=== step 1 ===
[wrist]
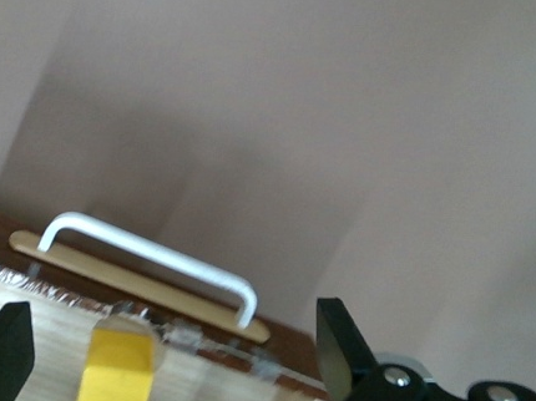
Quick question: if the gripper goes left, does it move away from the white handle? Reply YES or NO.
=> NO
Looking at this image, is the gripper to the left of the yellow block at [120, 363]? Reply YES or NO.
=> NO
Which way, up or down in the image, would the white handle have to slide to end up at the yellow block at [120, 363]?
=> down
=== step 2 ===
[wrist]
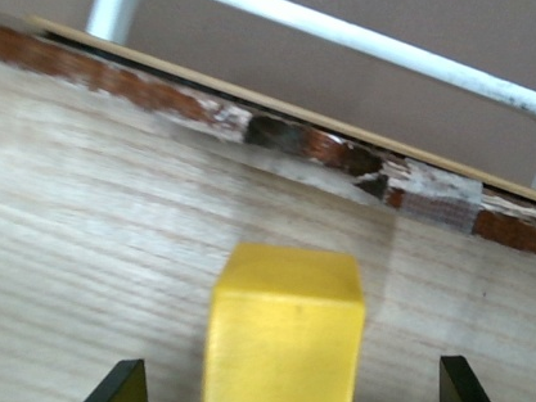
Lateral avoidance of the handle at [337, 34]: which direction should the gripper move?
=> left
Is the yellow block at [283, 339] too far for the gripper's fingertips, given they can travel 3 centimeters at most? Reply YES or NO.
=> NO
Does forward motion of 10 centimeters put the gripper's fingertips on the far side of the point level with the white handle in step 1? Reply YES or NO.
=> NO
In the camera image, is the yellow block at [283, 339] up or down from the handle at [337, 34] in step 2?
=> down
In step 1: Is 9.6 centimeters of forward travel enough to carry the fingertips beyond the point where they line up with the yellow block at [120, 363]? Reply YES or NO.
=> NO
